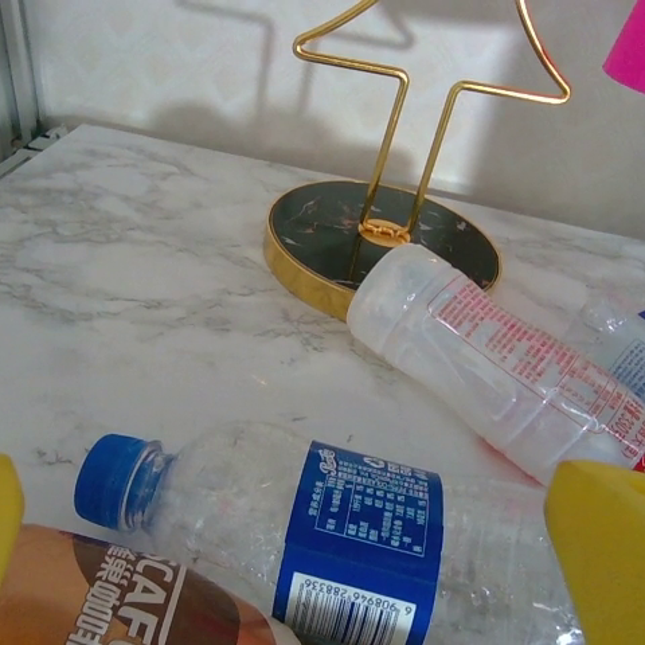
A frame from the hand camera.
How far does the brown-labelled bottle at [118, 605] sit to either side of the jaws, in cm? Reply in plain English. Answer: Should be 3.7 cm left.
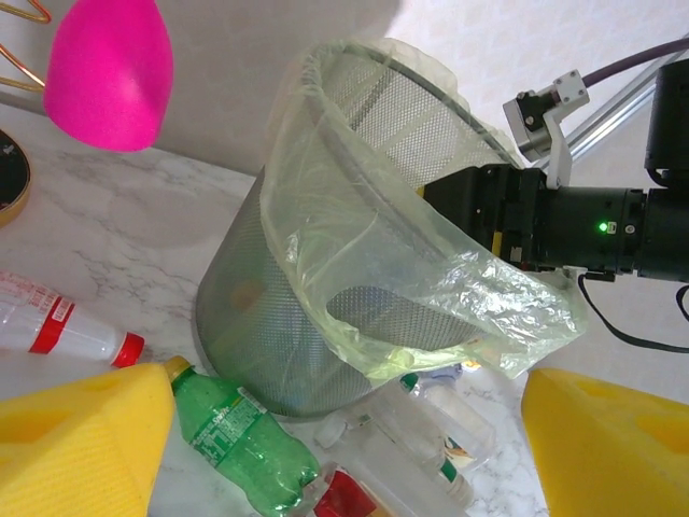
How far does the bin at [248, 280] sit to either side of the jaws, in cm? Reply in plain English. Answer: Should be 8.5 cm left.
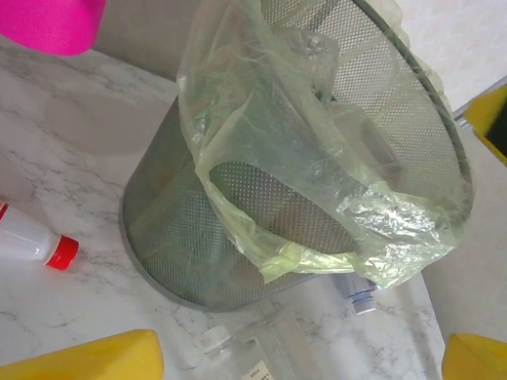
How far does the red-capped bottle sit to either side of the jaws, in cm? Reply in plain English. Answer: Should be 23.6 cm left.
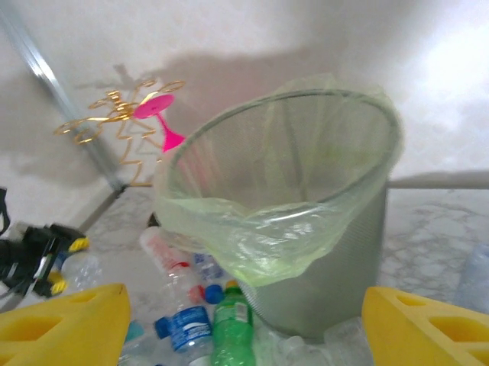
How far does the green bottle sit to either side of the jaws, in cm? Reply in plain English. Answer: Should be 2.3 cm left.
